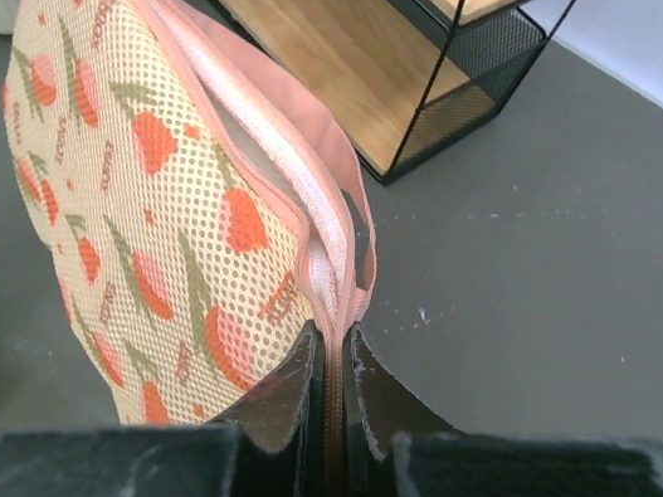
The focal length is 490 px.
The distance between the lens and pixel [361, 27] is 49.4 cm.
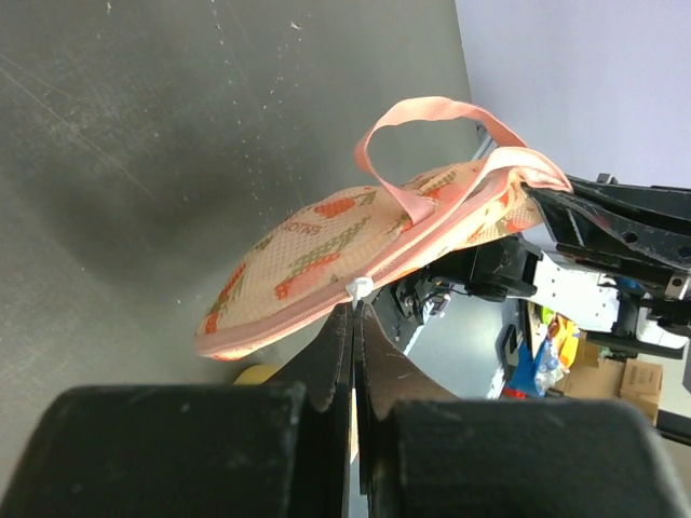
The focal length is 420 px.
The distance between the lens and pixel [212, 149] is 32.4 cm.
